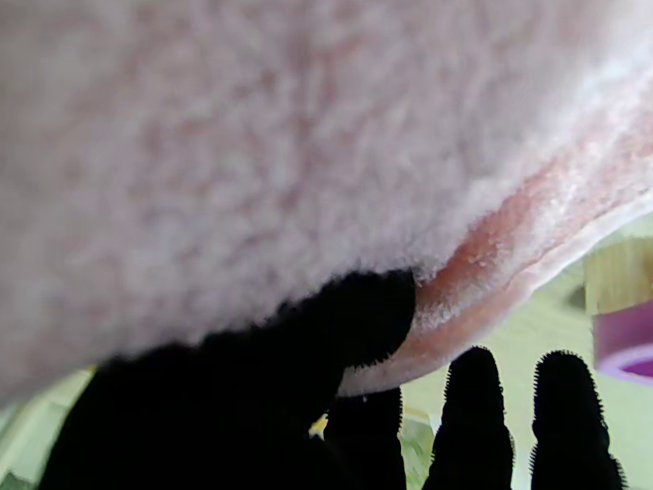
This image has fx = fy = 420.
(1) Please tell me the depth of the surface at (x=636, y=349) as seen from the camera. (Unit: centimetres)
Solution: 14.7 centimetres
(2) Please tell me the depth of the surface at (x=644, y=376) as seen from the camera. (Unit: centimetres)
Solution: 16.1 centimetres
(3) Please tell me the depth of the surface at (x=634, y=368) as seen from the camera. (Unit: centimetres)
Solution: 16.3 centimetres
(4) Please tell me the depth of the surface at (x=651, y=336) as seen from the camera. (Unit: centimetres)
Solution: 14.3 centimetres
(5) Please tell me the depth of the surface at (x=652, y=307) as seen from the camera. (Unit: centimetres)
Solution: 14.6 centimetres
